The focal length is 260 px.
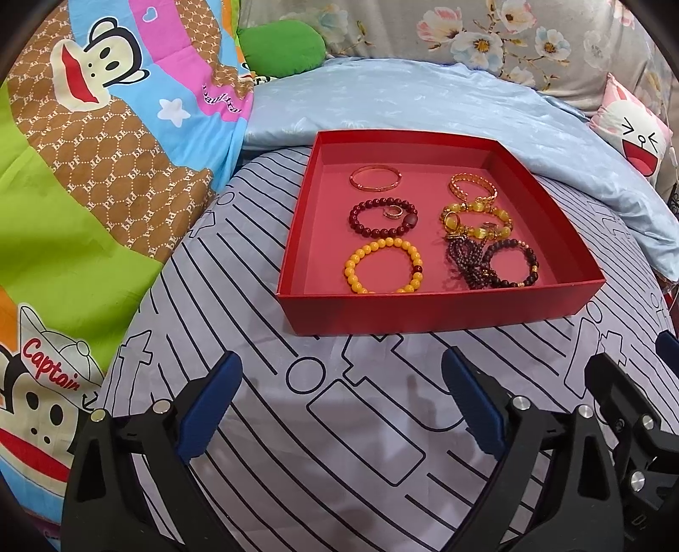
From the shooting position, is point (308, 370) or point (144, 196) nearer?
point (308, 370)

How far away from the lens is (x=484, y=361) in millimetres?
152

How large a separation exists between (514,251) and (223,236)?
0.286m

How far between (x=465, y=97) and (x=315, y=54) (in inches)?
23.66

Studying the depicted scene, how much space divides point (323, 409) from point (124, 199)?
323 mm

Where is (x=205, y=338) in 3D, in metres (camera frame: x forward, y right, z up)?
(0.177, -0.102, -0.048)

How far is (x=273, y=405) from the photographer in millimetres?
147

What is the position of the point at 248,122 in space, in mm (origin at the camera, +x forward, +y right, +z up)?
(368, -154, 260)

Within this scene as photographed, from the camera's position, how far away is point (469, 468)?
0.111 metres

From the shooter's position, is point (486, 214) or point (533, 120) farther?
point (533, 120)

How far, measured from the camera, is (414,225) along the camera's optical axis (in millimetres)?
233

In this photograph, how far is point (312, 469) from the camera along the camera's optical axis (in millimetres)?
121

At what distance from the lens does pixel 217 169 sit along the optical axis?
0.319m

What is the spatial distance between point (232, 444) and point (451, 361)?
0.138 meters

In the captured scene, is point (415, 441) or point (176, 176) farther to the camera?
point (176, 176)

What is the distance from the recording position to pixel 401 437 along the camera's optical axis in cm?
13.0

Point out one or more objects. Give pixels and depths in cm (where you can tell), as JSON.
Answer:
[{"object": "gold chain-link bracelet", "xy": [472, 188]}, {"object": "shallow red box", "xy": [441, 312], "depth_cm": 14.6}, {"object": "yellow bead bracelet", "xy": [384, 266]}, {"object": "pale blue quilt", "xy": [425, 98], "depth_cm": 42.3}, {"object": "dark red bead bracelet", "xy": [382, 219]}, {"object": "thin gold bangle", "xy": [374, 177]}]

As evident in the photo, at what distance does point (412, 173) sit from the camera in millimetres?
295
